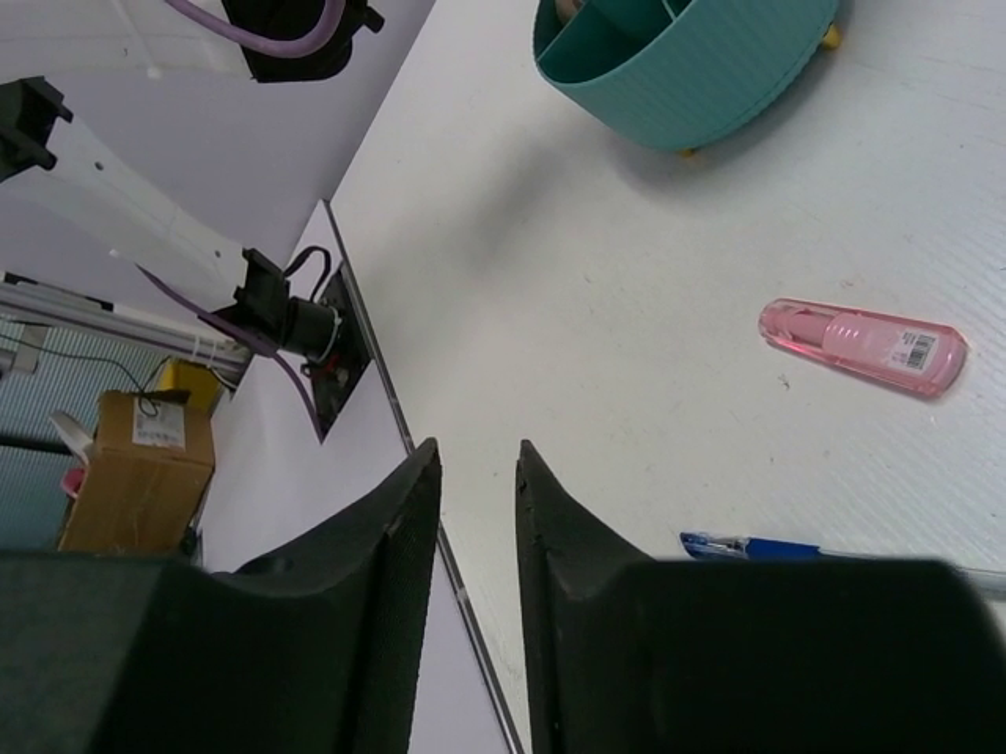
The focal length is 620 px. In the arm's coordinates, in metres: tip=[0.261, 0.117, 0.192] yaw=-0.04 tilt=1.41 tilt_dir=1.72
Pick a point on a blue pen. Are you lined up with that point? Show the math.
Blue pen: pixel (700, 545)
Spot straight below the gripper: (814, 547)
Offset right in the picture ≈ -0.051 m
Offset up in the picture ≈ 0.007 m
Picture right, in the arm's axes = (cos(yaw), sin(yaw)) = (cos(-0.04), sin(-0.04)) = (0.999, -0.040)
Picture up, in the arm's axes = (-sin(yaw), cos(yaw)) = (0.040, 0.999)
Move = offset right * picture right + offset up * picture up = -0.051 * (0.999, -0.040) + 0.007 * (0.040, 0.999) = (-0.051, 0.009) m
Target = tip + move = (0.261, 0.117) + (-0.051, 0.009) = (0.210, 0.126) m
Distance to move = sqrt((-0.051)^2 + 0.009^2) = 0.052 m
Lined up (within 0.02 m)? 0.052 >= 0.02, so no
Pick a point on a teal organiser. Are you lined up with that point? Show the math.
Teal organiser: pixel (676, 74)
Spot straight below the gripper: (814, 547)
Offset right in the picture ≈ 0.013 m, ignoring height (the point only appears left of the landing spot because of the viewpoint)
Offset up in the picture ≈ 0.210 m
Picture right, in the arm's axes = (cos(yaw), sin(yaw)) = (cos(-0.04), sin(-0.04)) = (0.999, -0.040)
Picture up, in the arm's axes = (-sin(yaw), cos(yaw)) = (0.040, 0.999)
Move = offset right * picture right + offset up * picture up = 0.013 * (0.999, -0.040) + 0.210 * (0.040, 0.999) = (0.021, 0.209) m
Target = tip + move = (0.261, 0.117) + (0.021, 0.209) = (0.282, 0.326) m
Distance to move = sqrt(0.021^2 + 0.209^2) = 0.210 m
Lined up (within 0.02 m)? 0.210 >= 0.02, so no
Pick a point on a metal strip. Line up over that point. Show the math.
Metal strip: pixel (505, 718)
Spot straight below the gripper: (814, 547)
Offset right in the picture ≈ -0.201 m
Offset up in the picture ≈ -0.075 m
Picture right, in the arm's axes = (cos(yaw), sin(yaw)) = (cos(-0.04), sin(-0.04)) = (0.999, -0.040)
Picture up, in the arm's axes = (-sin(yaw), cos(yaw)) = (0.040, 0.999)
Move = offset right * picture right + offset up * picture up = -0.201 * (0.999, -0.040) + (-0.075) * (0.040, 0.999) = (-0.204, -0.067) m
Target = tip + move = (0.261, 0.117) + (-0.204, -0.067) = (0.057, 0.050) m
Distance to move = sqrt((-0.204)^2 + (-0.067)^2) = 0.215 m
Lined up to begin with (within 0.02 m)? 0.215 >= 0.02, so no
